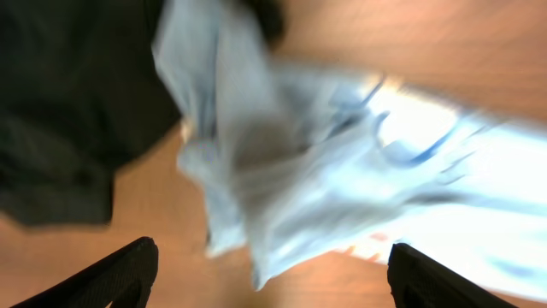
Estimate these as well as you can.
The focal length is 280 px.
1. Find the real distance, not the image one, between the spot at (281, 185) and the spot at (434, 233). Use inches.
About 6.5 inches.
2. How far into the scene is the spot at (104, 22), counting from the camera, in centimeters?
About 19.9 centimeters.
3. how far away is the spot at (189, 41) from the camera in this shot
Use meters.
About 0.203 meters.
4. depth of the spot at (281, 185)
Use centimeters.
About 24.4 centimeters.
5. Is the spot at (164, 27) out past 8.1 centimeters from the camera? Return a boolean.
True
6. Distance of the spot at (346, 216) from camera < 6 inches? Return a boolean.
False
